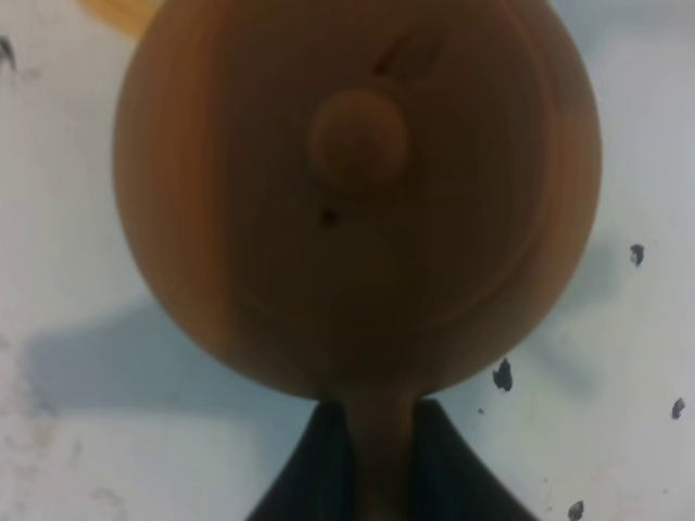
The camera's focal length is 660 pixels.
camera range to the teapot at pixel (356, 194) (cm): 14.9
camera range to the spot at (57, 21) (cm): 16.1
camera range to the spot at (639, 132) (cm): 24.1
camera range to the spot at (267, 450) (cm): 19.9
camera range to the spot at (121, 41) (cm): 16.7
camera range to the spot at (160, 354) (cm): 18.2
